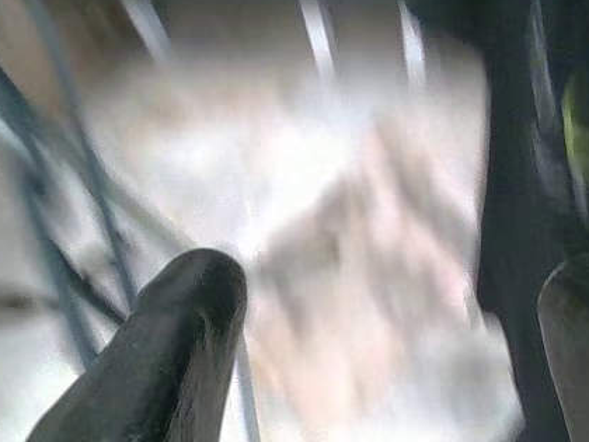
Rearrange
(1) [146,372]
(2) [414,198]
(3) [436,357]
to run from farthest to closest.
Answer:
(2) [414,198]
(3) [436,357]
(1) [146,372]

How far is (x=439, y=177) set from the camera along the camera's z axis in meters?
0.940

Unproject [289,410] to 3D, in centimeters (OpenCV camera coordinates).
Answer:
(-0.7, 27.3, 79.2)

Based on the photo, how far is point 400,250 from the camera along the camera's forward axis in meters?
0.887

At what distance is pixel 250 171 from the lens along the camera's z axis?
3.443 feet

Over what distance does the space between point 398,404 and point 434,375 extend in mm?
65

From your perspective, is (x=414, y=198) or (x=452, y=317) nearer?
(x=452, y=317)

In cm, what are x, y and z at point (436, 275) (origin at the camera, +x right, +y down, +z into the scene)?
(22.0, 8.5, 84.9)

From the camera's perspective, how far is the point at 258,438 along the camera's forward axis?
0.776m

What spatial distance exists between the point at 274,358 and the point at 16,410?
1.351 feet

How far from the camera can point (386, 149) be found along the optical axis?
99.8cm

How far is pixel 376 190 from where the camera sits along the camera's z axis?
958mm

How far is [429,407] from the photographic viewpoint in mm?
745

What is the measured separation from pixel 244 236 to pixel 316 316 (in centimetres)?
20.2

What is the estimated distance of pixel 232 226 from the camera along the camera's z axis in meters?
0.992

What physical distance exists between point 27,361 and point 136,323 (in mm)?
976

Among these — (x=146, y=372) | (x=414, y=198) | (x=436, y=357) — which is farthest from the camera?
(x=414, y=198)

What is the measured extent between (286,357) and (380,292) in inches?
6.86

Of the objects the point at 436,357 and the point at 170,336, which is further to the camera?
the point at 436,357

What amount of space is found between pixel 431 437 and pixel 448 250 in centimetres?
29.0

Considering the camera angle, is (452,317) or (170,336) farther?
(452,317)

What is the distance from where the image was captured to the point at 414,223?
35.67 inches

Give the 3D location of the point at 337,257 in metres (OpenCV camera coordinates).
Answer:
(0.070, 0.060, 0.905)
